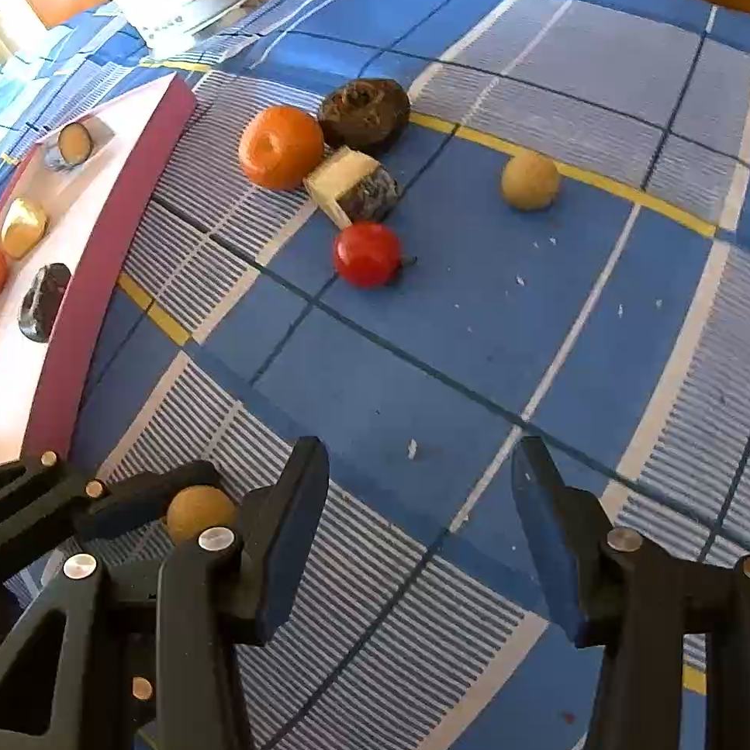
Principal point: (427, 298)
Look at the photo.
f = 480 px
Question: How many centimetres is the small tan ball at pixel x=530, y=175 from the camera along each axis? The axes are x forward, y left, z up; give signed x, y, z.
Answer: (18.1, -4.4, 5.7)

